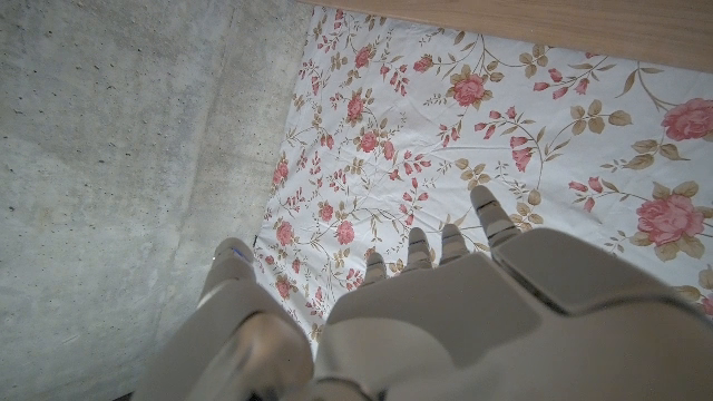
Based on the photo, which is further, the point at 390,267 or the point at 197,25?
the point at 197,25

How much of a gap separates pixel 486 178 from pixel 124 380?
148.0 cm

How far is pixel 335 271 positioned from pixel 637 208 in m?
0.581

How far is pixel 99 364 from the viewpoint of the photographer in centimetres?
90.9

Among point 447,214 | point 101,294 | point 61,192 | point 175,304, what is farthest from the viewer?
point 175,304

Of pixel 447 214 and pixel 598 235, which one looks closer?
pixel 598 235

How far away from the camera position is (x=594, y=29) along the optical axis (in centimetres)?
33.2

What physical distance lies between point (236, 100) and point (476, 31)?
2.296 ft

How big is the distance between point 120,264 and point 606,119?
4.055 feet

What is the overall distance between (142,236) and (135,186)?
6.73 inches

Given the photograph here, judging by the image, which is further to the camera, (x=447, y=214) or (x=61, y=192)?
(x=61, y=192)

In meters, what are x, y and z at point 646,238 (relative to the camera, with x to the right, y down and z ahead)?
(0.401, 0.040, 0.336)

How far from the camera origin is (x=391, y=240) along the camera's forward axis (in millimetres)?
583

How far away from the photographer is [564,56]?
1.308ft

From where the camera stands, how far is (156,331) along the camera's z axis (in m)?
1.011

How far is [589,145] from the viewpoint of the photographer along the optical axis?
1.233 ft

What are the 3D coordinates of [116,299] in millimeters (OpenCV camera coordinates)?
(-794, 288, 840)

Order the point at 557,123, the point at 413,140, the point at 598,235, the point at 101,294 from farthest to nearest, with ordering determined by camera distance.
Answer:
the point at 101,294 → the point at 413,140 → the point at 557,123 → the point at 598,235

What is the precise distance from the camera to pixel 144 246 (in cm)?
82.4

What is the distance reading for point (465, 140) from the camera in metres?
0.489

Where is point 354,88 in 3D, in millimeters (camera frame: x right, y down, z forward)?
(11, -295, 674)

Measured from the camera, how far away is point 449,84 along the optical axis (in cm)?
51.4

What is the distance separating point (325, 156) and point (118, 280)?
2.563 feet
